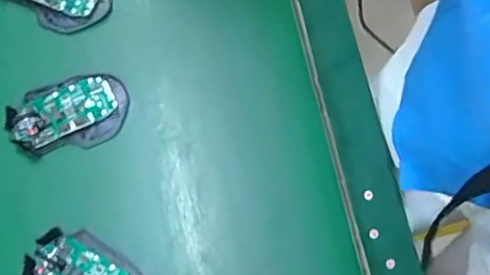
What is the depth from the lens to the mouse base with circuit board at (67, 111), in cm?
52.9
